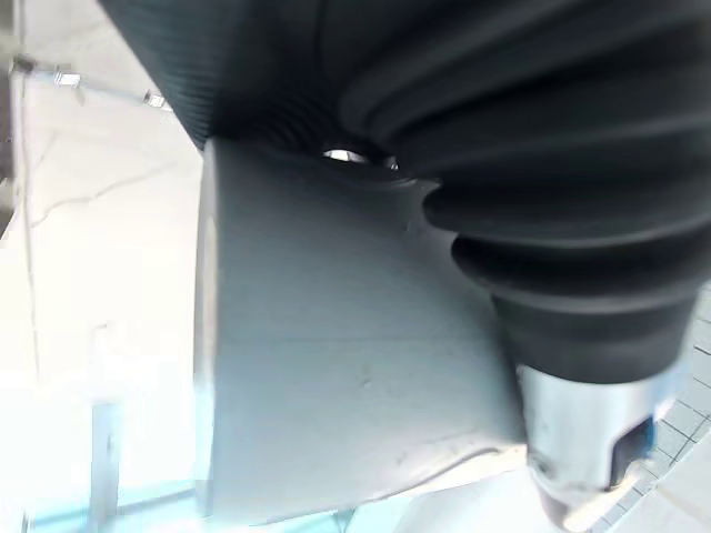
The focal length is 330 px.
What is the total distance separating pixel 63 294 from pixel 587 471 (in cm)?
131.8

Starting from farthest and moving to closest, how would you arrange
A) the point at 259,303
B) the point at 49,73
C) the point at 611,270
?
1. the point at 49,73
2. the point at 259,303
3. the point at 611,270

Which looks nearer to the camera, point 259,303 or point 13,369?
point 259,303

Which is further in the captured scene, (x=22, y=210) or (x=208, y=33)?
(x=22, y=210)

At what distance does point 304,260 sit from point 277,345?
19mm

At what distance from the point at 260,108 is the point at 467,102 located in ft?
0.146

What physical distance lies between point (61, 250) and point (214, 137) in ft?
3.856

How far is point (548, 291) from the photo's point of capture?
0.055 meters

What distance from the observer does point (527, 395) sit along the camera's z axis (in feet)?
0.242

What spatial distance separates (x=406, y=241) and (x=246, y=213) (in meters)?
0.037

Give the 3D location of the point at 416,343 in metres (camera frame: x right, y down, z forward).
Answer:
(0.011, 0.015, 0.076)

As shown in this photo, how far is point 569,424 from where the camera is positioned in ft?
0.223

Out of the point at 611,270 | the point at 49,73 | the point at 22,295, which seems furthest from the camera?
the point at 22,295

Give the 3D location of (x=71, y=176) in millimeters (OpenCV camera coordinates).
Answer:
(-746, -252, 853)

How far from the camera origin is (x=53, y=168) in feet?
2.708

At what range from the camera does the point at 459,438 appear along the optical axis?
0.074m

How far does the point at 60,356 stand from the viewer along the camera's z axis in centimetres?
108.0

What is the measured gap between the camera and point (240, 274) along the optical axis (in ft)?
0.227

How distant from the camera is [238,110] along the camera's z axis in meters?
0.071

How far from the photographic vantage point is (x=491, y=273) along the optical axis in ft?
0.204

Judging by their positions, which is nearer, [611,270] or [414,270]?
[611,270]

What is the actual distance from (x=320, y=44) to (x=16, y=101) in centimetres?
106.9

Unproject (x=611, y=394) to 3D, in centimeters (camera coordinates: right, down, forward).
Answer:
(4.6, 2.2, 6.2)
